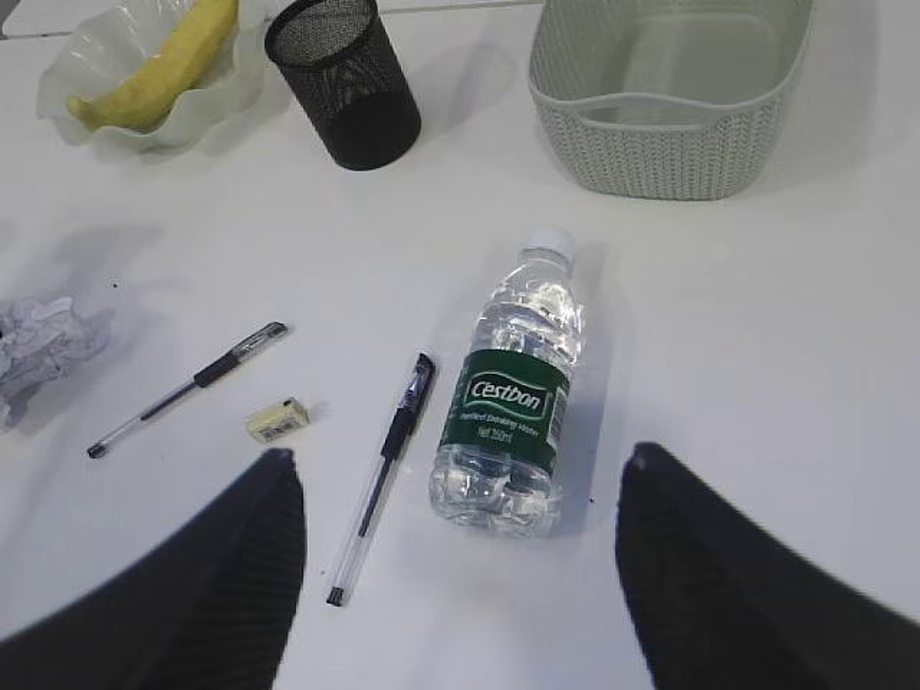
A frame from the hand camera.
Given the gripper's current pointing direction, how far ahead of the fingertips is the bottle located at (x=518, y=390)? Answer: 20.4 cm
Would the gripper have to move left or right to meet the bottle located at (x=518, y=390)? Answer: right
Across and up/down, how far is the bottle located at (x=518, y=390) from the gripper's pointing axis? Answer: 3.5 cm to the right; 10.5 cm down
